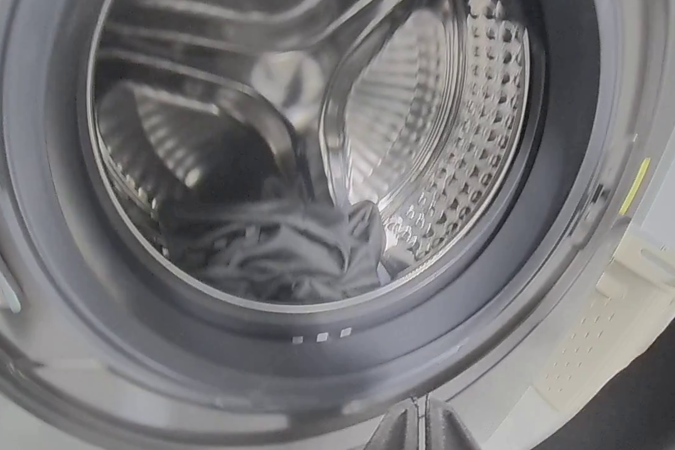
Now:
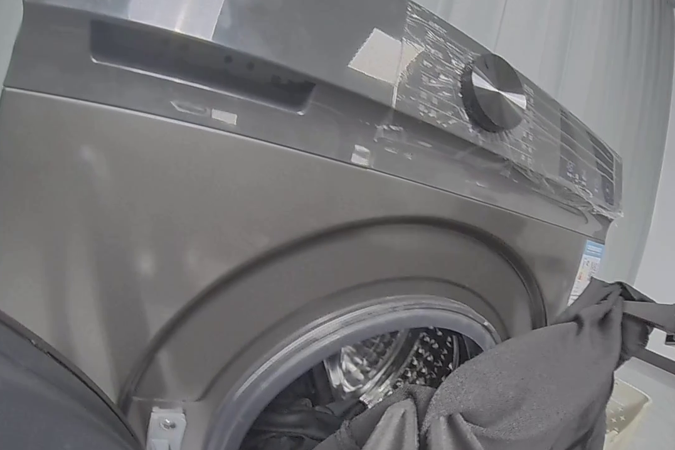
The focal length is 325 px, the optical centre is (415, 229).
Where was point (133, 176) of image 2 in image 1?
out of view
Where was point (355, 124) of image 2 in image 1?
out of view
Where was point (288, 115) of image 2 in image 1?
out of view
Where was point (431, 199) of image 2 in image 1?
out of view
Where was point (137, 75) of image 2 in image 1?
out of view
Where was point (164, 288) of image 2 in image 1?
out of view
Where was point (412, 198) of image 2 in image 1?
out of view
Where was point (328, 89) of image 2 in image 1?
out of view
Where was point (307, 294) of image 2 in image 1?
out of view
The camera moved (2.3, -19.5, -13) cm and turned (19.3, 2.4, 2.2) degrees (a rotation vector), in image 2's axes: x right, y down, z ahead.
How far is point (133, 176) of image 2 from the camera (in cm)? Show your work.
Same point in image 1: out of view, so can't triangulate
Estimated depth ≈ 12.9 cm
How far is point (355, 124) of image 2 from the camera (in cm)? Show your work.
Same point in image 1: out of view, so can't triangulate
Estimated depth ≈ 18.6 cm
